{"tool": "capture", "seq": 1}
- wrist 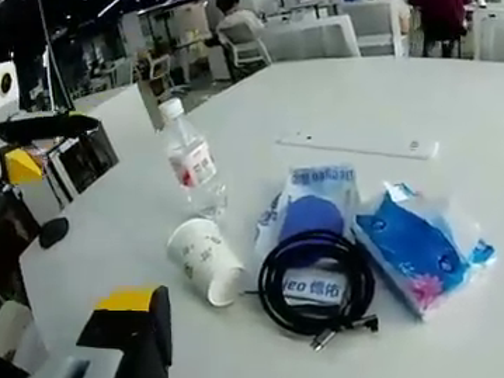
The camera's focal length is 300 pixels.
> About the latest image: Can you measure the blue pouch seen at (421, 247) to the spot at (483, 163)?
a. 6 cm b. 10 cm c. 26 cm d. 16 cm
c
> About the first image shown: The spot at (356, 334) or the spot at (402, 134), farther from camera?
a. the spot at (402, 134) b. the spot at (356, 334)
a
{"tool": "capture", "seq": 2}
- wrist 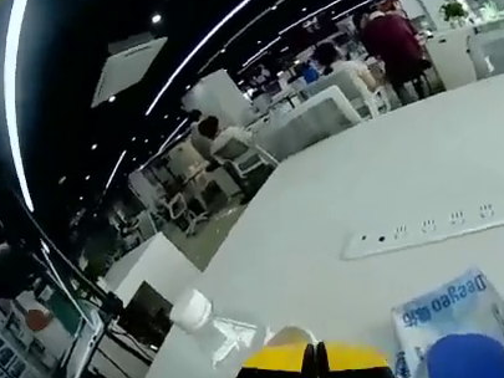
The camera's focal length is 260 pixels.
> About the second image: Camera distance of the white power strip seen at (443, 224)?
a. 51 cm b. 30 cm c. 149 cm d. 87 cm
b
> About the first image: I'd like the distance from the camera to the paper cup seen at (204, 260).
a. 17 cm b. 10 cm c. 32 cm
c
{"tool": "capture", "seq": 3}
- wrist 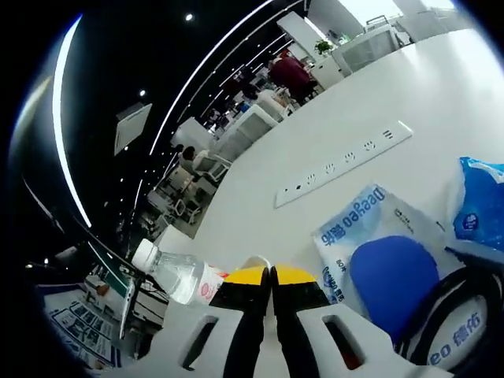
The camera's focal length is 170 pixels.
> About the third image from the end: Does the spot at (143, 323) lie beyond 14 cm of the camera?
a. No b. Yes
a
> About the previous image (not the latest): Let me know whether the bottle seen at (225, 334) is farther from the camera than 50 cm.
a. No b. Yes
a
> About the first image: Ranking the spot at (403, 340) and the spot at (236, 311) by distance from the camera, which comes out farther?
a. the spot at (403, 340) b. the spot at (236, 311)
b
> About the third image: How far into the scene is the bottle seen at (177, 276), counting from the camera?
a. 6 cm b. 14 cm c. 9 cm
b
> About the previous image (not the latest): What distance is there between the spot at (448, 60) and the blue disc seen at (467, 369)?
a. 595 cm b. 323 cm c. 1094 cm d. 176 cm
b
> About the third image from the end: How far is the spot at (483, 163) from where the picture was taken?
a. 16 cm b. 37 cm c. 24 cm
b
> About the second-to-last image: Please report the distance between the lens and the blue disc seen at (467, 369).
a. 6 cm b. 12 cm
b
